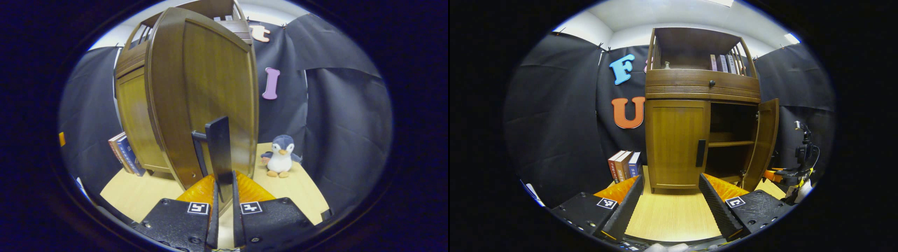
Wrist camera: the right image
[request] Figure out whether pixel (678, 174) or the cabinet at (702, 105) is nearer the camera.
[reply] The cabinet at (702, 105)
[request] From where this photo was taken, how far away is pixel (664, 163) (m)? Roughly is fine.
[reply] About 0.49 metres
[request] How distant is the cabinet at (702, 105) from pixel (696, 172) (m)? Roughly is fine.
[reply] About 0.36 metres
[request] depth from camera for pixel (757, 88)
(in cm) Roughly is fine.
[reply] About 38 centimetres
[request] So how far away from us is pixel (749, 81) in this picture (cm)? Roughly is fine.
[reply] About 38 centimetres
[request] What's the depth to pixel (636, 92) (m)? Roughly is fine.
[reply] About 0.84 metres
